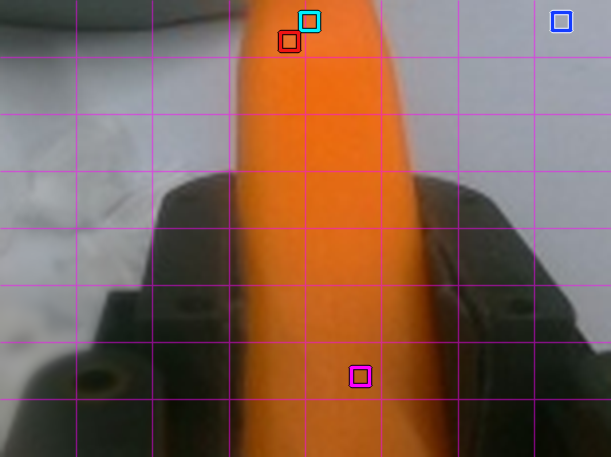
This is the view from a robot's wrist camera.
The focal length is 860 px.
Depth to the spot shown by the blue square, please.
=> 294 millimetres
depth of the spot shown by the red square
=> 93 millimetres
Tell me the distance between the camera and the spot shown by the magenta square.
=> 82 millimetres
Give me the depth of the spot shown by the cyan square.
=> 93 millimetres
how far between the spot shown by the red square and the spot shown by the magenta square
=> 37 millimetres
